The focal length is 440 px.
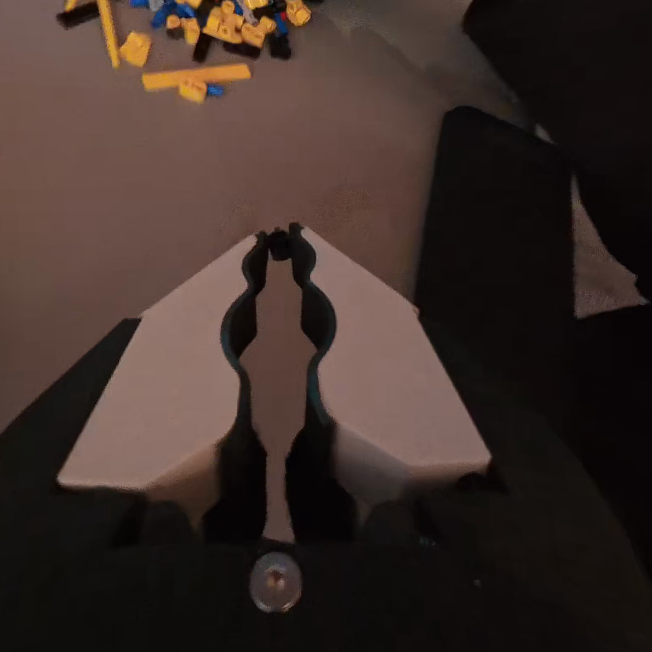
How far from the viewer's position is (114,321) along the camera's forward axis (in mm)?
196

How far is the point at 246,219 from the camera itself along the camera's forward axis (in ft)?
0.761

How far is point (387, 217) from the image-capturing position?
26.8cm

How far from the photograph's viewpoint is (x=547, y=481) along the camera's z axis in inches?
2.78

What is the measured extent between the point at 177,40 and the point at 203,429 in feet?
0.859

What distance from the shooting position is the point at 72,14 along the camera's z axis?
0.698ft

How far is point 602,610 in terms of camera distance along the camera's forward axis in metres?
0.059

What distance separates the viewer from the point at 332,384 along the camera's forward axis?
8.2 centimetres

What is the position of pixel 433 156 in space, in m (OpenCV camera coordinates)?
(0.071, -0.117, 0.295)

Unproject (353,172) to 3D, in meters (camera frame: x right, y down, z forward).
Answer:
(0.015, -0.097, 0.266)

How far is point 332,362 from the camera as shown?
0.086 metres

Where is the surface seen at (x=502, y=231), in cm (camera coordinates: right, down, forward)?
(10.5, -6.0, 27.5)

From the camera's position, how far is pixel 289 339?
0.227 metres
